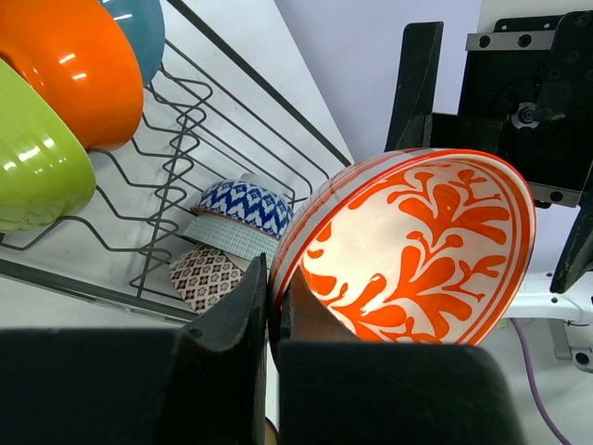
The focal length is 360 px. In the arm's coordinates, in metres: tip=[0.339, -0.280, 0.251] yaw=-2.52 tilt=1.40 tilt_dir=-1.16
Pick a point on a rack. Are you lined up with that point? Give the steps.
Rack: at (149, 183)
Where the gripper would land if lowered straight down: (62, 320)
Error right in the picture ≈ 0.045 m
Error up in the picture ≈ 0.146 m
Picture right, in the arm's axes = (cos(yaw), sin(yaw)) = (cos(-2.52), sin(-2.52)) = (-0.813, -0.582)
Picture up, in the arm's axes = (-sin(yaw), cos(yaw)) = (0.582, -0.813)
Move = error right × picture right + error up × picture up = 0.045 × (-0.813, -0.582) + 0.146 × (0.582, -0.813) = (0.048, -0.145) m
Goal = tip + move = (0.339, -0.280) + (0.048, -0.145) = (0.387, -0.425) m
Distance to move = √(0.048² + (-0.145)²) = 0.153 m
Lined up (within 0.02 m)? 0.153 ≥ 0.02, so no
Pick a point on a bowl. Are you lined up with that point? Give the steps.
Bowl: at (412, 245)
Where the gripper would land if lowered straight down: (62, 320)
Error right in the picture ≈ 0.056 m
Error up in the picture ≈ 0.019 m
Picture right, in the arm's axes = (cos(yaw), sin(yaw)) = (cos(-2.52), sin(-2.52)) = (-0.813, -0.582)
Picture up, in the arm's axes = (-sin(yaw), cos(yaw)) = (0.582, -0.813)
Move = error right × picture right + error up × picture up = 0.056 × (-0.813, -0.582) + 0.019 × (0.582, -0.813) = (-0.034, -0.048) m
Goal = tip + move = (0.339, -0.280) + (-0.034, -0.048) = (0.305, -0.328) m
Distance to move = √((-0.034)² + (-0.048)²) = 0.059 m
Lined up (within 0.02 m)? 0.059 ≥ 0.02, so no
